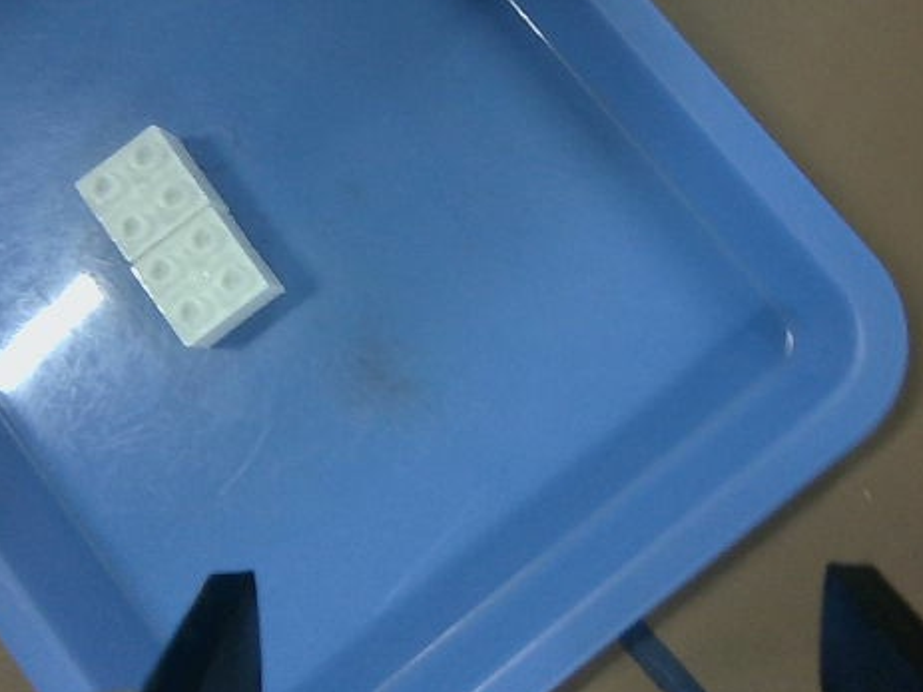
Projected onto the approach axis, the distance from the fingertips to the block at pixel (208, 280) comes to 0.131 m.
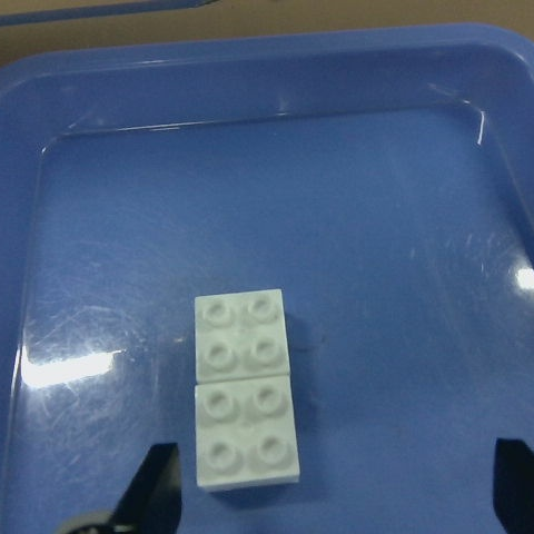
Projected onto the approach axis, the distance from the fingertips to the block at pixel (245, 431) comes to 0.008 m.
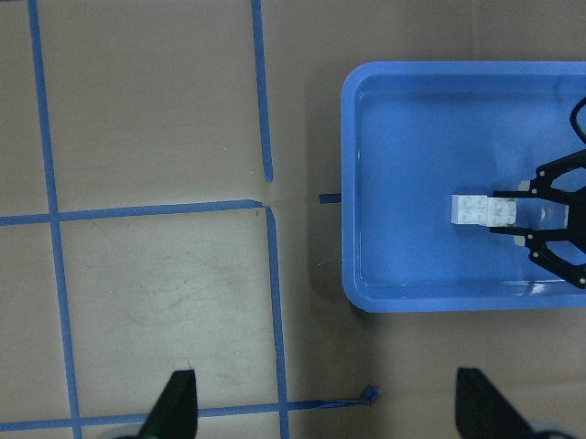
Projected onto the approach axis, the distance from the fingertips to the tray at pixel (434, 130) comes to 0.330 m.
